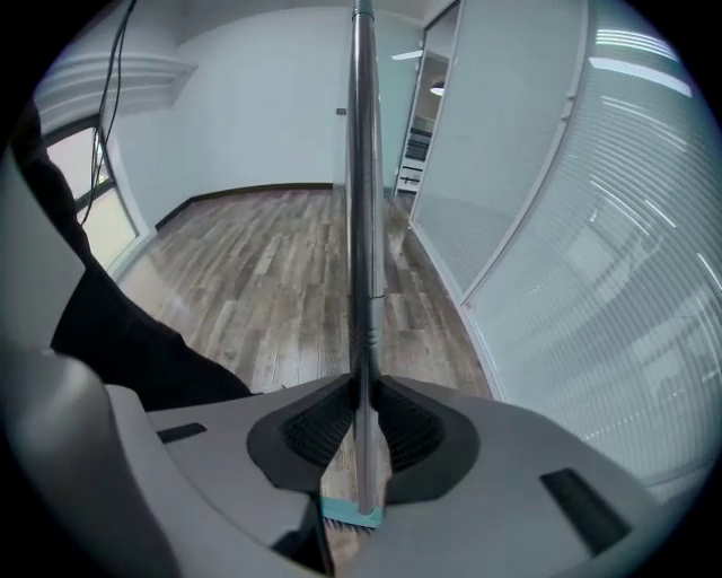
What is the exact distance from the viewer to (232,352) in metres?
0.626

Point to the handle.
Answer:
[361, 204]

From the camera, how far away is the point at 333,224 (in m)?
1.409

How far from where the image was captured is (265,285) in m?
0.897

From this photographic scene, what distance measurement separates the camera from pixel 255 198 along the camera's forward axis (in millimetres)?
1742

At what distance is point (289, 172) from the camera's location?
6.080ft

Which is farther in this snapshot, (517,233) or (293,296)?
(293,296)

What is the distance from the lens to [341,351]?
0.705m

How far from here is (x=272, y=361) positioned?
0.635 meters

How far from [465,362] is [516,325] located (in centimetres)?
29.4

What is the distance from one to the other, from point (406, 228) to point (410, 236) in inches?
5.09

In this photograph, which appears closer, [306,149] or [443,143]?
[443,143]

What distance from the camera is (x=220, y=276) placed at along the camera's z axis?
90.3cm

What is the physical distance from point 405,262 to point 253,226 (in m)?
1.327

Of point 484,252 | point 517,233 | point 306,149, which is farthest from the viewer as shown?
point 306,149

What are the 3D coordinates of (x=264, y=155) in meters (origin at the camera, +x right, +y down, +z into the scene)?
(-1.235, -1.684, 1.636)

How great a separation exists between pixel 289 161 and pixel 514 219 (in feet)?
7.820

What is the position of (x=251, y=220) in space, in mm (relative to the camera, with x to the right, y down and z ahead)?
(-1049, -643, 1369)
